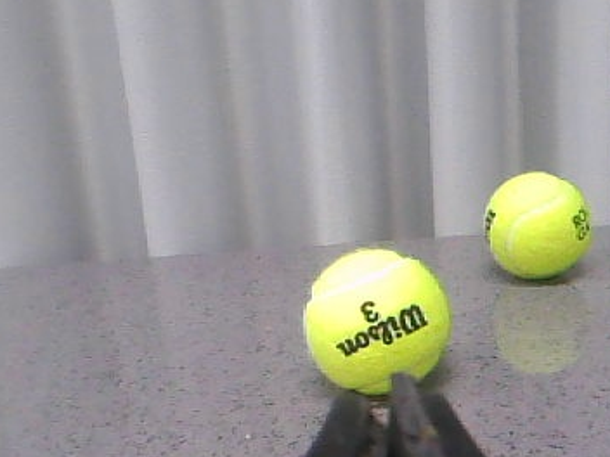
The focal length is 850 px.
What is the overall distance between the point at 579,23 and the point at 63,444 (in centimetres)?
46.3

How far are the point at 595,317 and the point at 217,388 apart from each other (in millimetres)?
211

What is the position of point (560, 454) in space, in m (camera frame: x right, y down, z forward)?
(0.101, 0.090, 0.327)

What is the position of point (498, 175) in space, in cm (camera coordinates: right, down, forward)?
(15.3, -4.2, 66.3)

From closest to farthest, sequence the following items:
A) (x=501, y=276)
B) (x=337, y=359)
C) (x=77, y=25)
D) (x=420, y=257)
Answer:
(x=337, y=359), (x=501, y=276), (x=420, y=257), (x=77, y=25)

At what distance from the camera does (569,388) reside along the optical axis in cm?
38.1

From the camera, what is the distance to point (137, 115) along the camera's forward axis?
26.12 inches

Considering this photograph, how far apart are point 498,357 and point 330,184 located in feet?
0.902

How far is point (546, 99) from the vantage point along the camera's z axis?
649mm

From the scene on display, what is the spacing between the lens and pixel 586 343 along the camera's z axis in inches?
16.90

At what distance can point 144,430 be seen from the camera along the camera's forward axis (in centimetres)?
39.3

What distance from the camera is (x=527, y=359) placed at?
419 millimetres

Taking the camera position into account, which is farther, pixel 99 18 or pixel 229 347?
pixel 99 18

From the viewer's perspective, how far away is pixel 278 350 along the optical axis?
468 millimetres

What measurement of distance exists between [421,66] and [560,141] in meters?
0.124

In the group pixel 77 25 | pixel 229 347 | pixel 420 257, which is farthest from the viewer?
pixel 77 25

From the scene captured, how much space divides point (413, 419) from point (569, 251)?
0.436 metres

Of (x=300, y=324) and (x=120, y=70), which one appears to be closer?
(x=300, y=324)

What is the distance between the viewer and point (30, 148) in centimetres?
69.1

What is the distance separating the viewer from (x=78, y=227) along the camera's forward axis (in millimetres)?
719

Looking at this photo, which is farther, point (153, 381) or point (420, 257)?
point (420, 257)

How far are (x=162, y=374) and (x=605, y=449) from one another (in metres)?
0.232

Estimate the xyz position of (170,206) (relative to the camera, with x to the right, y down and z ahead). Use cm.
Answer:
(-10.5, -1.7, 68.5)
